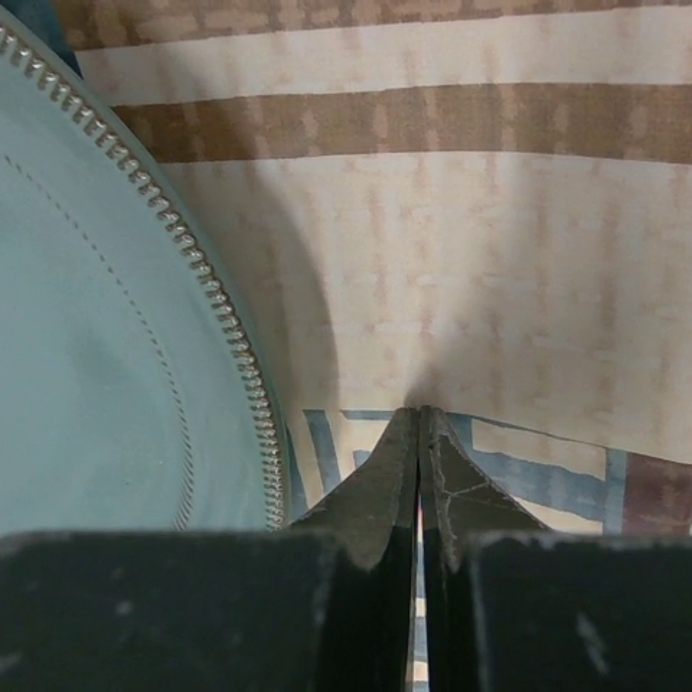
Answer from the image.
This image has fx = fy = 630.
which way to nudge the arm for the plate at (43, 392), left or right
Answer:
left
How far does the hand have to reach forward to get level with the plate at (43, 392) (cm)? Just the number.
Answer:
1.2
